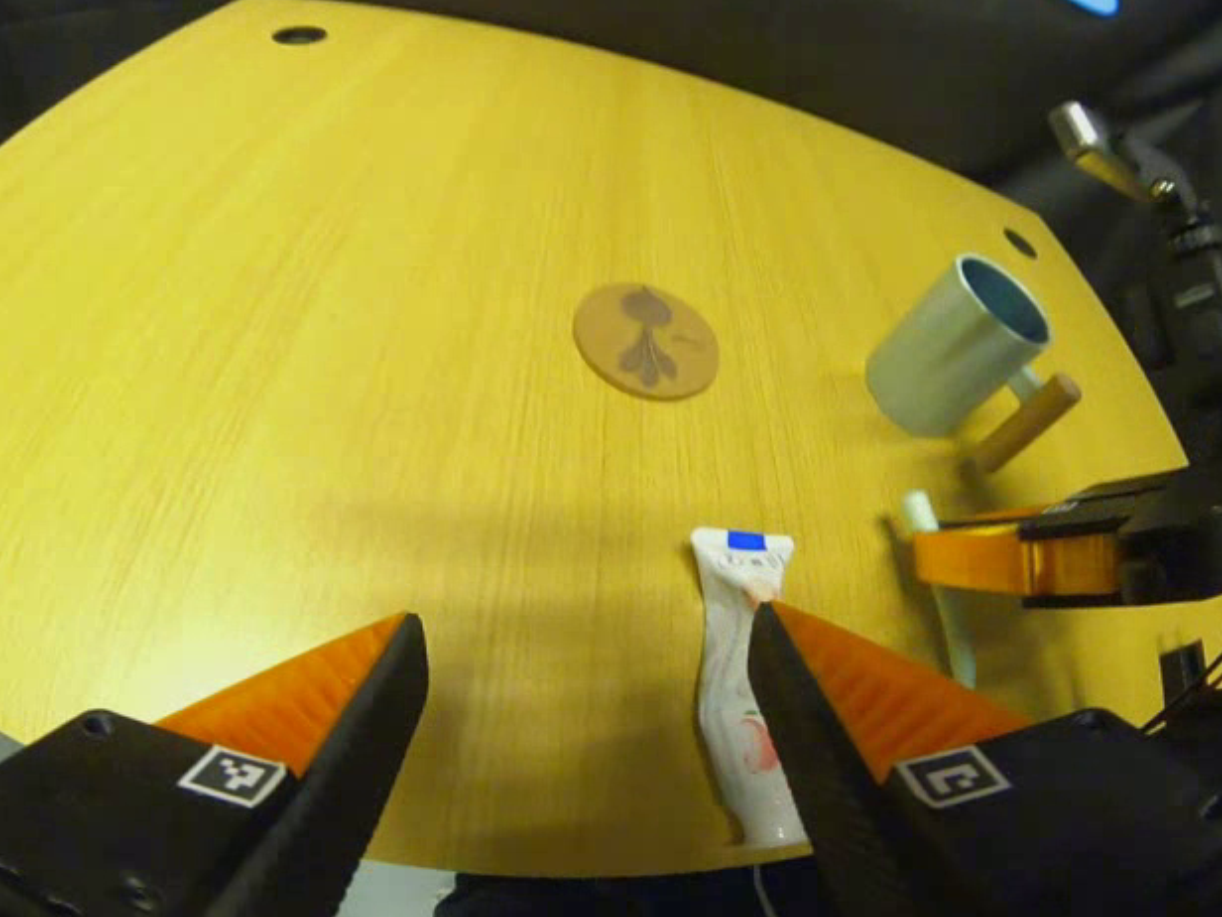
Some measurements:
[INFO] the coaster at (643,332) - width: 85 mm
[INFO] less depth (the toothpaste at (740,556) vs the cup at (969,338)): The toothpaste
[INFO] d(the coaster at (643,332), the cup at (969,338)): 179 mm
